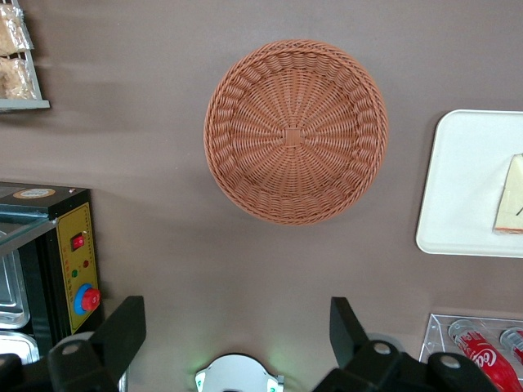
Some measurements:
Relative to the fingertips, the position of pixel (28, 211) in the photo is higher.
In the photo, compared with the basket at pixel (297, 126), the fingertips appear lower.
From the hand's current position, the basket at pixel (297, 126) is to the right.
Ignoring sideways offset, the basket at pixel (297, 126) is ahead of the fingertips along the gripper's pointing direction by 40 cm.
